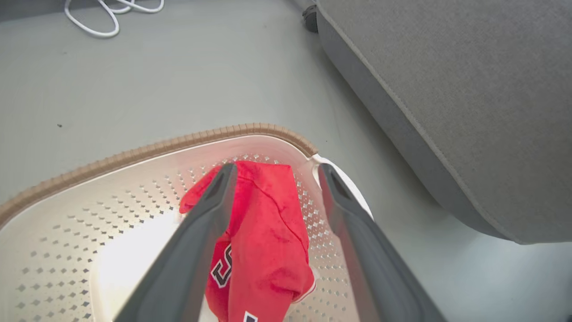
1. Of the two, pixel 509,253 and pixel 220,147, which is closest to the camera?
pixel 220,147
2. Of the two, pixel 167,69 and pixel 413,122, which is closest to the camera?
pixel 413,122
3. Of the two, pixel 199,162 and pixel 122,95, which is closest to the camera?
pixel 199,162
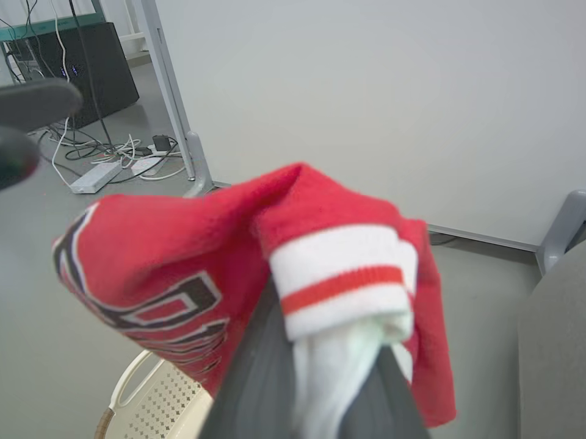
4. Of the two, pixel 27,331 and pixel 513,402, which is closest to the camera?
pixel 513,402
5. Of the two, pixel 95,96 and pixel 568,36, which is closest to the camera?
pixel 568,36
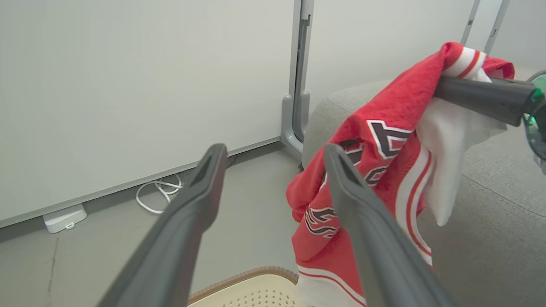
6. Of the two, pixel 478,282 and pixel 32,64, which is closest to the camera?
pixel 478,282
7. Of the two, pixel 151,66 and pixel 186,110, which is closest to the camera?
pixel 151,66
